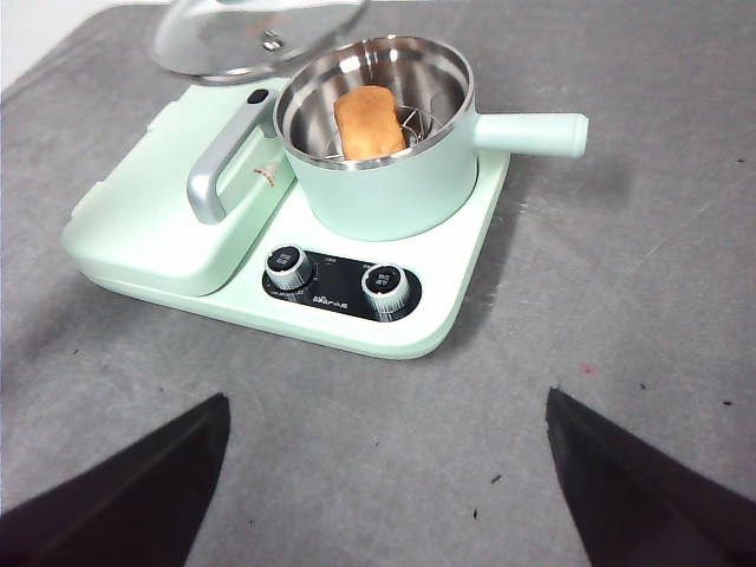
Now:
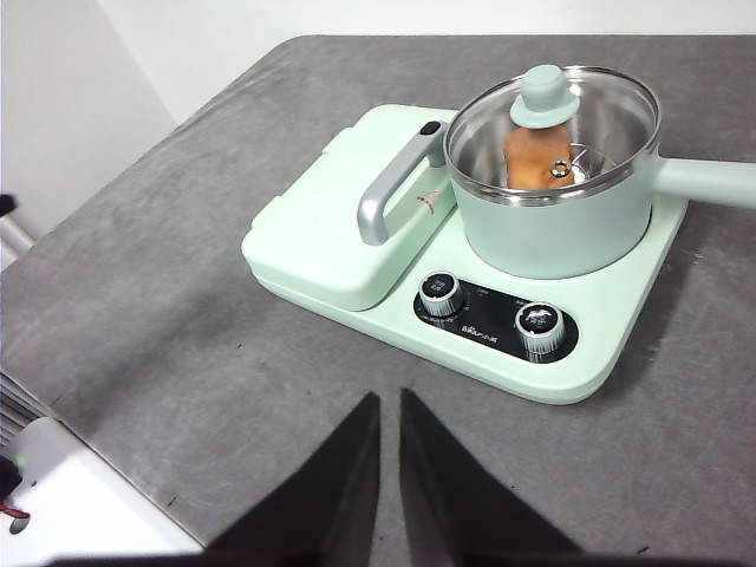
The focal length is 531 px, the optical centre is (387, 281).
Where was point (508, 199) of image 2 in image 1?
[344, 164]
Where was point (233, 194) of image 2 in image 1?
[51, 185]
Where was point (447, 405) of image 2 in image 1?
[308, 378]
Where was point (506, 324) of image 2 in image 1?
[354, 289]
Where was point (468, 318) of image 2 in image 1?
[318, 288]
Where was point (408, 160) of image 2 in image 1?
[238, 131]
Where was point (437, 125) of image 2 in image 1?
[265, 93]
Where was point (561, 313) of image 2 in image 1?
[404, 271]
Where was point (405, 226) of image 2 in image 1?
[244, 201]
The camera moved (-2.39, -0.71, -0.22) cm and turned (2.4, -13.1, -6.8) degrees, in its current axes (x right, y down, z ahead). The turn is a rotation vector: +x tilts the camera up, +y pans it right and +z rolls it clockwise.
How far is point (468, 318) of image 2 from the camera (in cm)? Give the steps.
Same point in image 1: (318, 288)
Lens distortion: small
Corrected for the turn = (318, 288) rotated by (-2.4, 13.1, 6.8) degrees = (438, 309)
Disparity in x = 438 - 468 = -30 px
Pixels from centre = 438 - 387 = 51 px
Depth = (focal length * move right - pixels from centre * move ahead) / disparity = (531 * (-2.39) - 51 * (-0.22)) / (-30) = (-1269.09 - (-11.22)) / (-30) = -1257.87 / (-30) = 41.9 cm
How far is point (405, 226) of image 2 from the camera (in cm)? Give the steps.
Same point in image 1: (244, 201)
Lens distortion: small
Corrected for the turn = (244, 201) rotated by (-2.4, 13.1, 6.8) degrees = (378, 217)
Disparity in x = 378 - 405 = -27 px
Pixels from centre = 378 - 387 = -9 px
Depth = (focal length * move right - pixels from centre * move ahead) / disparity = (531 * (-2.39) - (-9) * (-0.22)) / (-27) = (-1269.09 - 1.98) / (-27) = -1271.07 / (-27) = 47.1 cm
